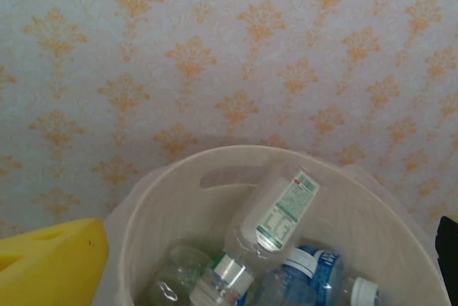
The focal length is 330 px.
Q: Relative to my fingertips, how far to the side is the bin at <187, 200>?
A: Left 0.087m.
Q: What about the blue-labelled bottle at <341, 293>, within 0.5m of the jaw tips? (yes/no)
A: Yes.
Q: Q: in the gripper's own frame, how should the end effector translate to align with the white cap at <366, 293>?
A: Right 0.094m, down 0.232m.
Q: Would the gripper still be short of the orange-patterned wallpaper at <366, 35> after advancing 0.6m in the direction it points? (yes/no)
A: No.
Q: How much more forward travel do the fingers need to be level with the white cap at <366, 293>?
A: 0.146m.
